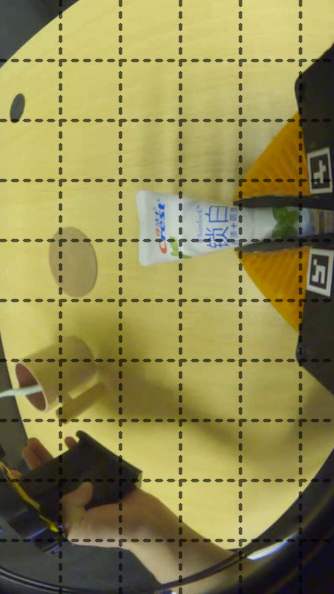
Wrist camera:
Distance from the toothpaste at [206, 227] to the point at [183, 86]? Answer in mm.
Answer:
161 millimetres
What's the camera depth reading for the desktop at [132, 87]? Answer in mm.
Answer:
212 millimetres
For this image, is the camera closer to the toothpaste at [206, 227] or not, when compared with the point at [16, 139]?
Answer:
yes
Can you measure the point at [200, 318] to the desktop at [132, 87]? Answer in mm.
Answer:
252 millimetres
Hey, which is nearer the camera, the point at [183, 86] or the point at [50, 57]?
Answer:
the point at [183, 86]
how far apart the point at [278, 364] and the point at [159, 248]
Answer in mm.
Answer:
186 millimetres
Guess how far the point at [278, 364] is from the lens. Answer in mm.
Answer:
244 millimetres
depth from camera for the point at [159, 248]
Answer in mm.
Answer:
170 millimetres
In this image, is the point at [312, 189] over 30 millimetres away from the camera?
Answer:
yes
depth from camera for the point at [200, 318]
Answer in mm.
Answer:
265 millimetres
